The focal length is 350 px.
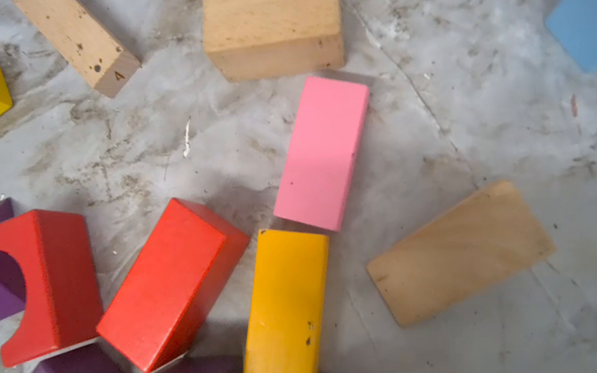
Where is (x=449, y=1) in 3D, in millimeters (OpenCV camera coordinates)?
(71, -81, 164)

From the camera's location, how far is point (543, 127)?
0.147 metres

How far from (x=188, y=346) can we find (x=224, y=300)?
2.5cm

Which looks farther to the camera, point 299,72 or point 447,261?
point 299,72

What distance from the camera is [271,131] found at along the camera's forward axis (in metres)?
0.170

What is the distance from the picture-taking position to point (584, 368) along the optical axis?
0.130 metres

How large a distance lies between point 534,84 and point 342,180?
0.094 meters

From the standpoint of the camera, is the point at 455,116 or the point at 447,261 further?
the point at 455,116

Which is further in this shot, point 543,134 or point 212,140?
point 212,140

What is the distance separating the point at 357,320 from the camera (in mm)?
149

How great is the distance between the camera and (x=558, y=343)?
133 mm

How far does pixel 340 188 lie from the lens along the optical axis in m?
0.144

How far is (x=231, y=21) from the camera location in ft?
0.494

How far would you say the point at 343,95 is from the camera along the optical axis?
150mm

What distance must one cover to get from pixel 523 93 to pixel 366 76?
0.227 ft

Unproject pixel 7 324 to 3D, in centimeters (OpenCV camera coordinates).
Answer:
(-15.0, 6.7, 18.2)

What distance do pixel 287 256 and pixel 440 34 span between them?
0.118m

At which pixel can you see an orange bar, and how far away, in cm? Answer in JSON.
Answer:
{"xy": [285, 347], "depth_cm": 13.9}
